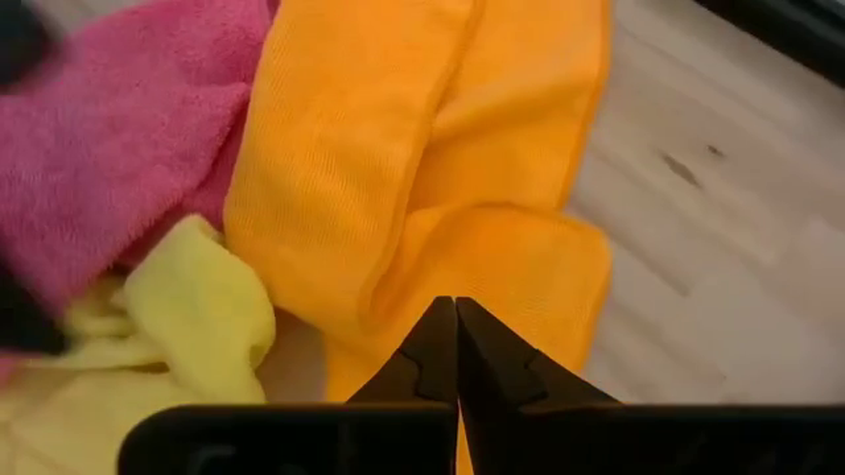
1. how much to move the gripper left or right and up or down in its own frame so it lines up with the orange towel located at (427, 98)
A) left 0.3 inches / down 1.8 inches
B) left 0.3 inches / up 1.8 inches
B)
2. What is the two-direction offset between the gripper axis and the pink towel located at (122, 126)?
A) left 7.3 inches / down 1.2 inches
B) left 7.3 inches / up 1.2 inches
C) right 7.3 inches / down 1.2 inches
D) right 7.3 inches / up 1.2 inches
B)
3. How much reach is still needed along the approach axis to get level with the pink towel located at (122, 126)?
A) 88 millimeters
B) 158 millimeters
B)
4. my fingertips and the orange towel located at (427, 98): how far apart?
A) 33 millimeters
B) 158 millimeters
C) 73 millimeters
B)
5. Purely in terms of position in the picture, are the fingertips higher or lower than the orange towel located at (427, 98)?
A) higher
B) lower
B)
